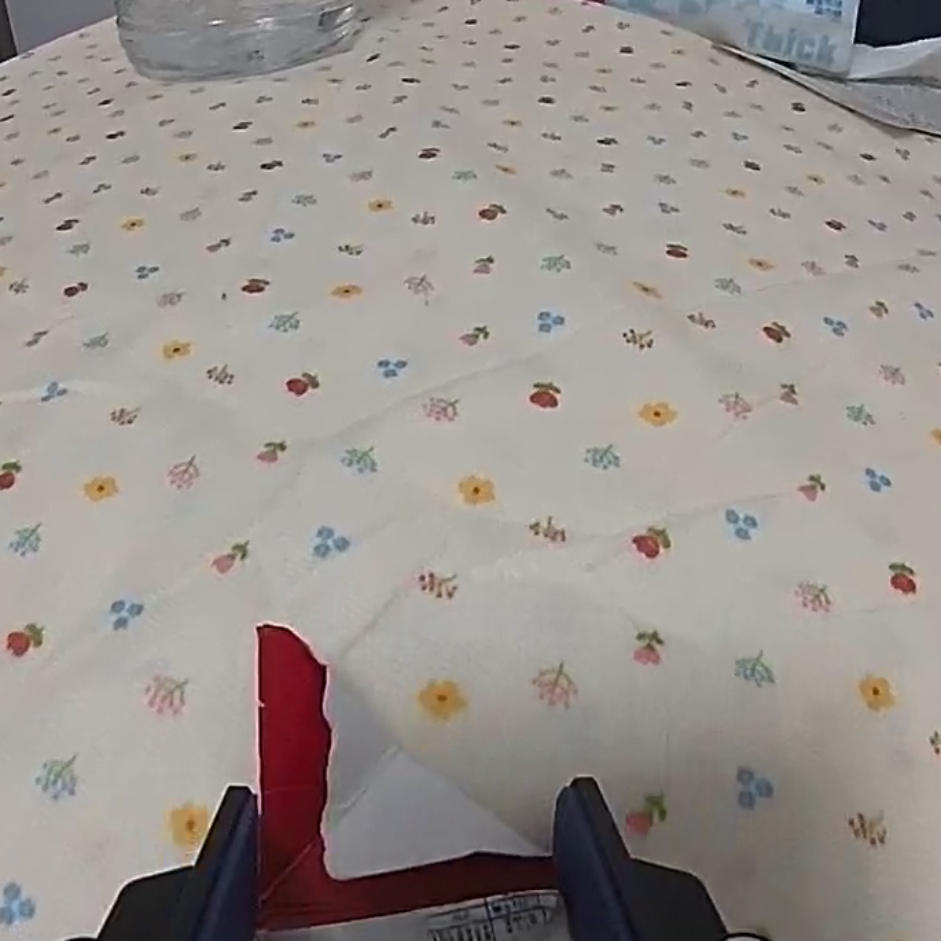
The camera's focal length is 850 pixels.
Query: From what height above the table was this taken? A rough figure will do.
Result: around 13 cm
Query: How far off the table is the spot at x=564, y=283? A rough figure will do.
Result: around 0 cm
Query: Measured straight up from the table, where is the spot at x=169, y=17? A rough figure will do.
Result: around 3 cm
